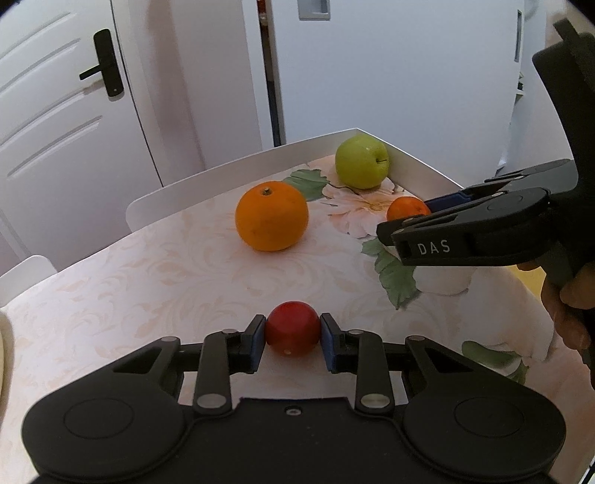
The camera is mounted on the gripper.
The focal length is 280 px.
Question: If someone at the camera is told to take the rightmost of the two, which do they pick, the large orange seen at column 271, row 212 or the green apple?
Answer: The green apple

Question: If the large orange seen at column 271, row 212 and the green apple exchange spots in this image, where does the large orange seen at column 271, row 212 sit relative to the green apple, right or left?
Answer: Right

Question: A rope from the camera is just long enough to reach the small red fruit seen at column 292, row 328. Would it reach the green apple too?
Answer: No

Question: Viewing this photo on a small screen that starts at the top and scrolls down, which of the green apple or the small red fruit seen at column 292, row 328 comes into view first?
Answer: The green apple

